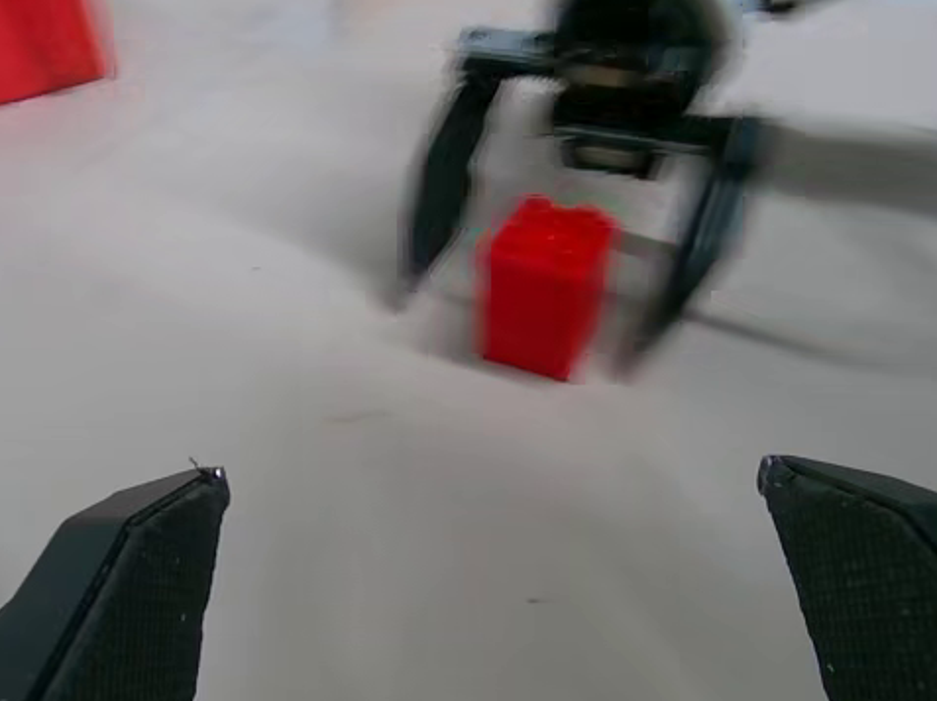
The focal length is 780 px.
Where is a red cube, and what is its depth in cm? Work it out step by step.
Pixel: (543, 266)
Opposite edges: (521, 367), (557, 206)
Span in pixels = sqrt((557 - 521)**2 + (367 - 206)**2) = 165 px
Physical span ~ 4.9 cm
Distance = focal length * physical span / span in pixels = 780 * 4.9 / 165 = 23.2 cm
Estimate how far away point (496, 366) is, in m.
0.250
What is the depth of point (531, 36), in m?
0.260
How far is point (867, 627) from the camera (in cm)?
7.9
